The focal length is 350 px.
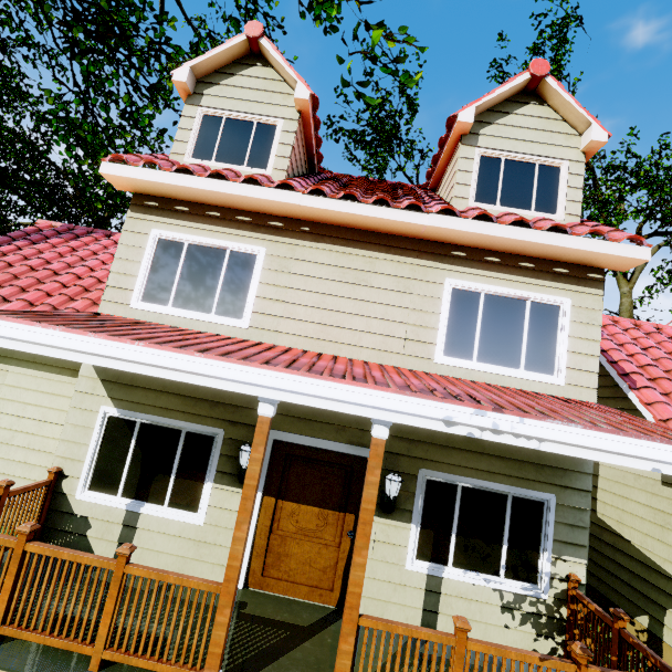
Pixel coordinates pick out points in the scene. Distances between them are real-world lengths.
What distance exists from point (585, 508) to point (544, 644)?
6.27 ft

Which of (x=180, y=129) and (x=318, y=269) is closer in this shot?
(x=318, y=269)

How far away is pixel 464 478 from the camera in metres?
5.28

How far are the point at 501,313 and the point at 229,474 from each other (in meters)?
4.95

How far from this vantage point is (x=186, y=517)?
5236 millimetres

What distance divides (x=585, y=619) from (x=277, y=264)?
6551mm

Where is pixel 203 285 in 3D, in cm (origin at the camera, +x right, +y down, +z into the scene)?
(-221, -84, 587)

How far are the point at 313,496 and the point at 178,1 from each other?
27.5m

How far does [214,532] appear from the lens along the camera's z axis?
5.21m

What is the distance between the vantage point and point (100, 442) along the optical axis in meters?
5.45

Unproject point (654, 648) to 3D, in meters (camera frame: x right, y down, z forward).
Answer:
(5.37, 5.26, 6.08)

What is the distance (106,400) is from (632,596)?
32.4 ft

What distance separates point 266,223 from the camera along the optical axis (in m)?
5.96

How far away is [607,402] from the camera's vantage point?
8.08 metres

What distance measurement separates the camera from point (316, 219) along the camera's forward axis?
5872mm

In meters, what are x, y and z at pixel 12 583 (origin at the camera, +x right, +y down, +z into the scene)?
(-3.19, 2.43, 3.46)

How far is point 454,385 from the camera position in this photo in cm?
462

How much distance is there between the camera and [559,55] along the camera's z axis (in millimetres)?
20187

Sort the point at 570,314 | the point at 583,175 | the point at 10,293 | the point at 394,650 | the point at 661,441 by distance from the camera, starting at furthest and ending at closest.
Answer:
the point at 10,293 > the point at 583,175 > the point at 570,314 > the point at 394,650 > the point at 661,441

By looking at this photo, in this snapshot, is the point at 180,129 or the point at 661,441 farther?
the point at 180,129

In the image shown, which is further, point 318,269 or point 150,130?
point 150,130

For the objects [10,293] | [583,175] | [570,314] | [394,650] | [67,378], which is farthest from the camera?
[10,293]

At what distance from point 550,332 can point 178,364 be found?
5.46 meters
